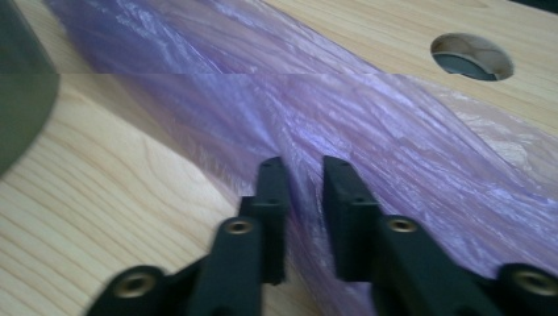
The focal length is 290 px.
Checking: how far is the spot at pixel x=261, y=19 from my camera right now? (Unit: meters)
0.193 m.
Give me the depth of the spot at pixel x=388, y=20. (Unit: meters)
0.199 m.
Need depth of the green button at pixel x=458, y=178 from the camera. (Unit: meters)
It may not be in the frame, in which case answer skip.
skip
Give a pixel on the bag, and its distance along the optical axis in meters. It may not be in the frame, in which case answer skip.
x=395, y=132, 0.148 m
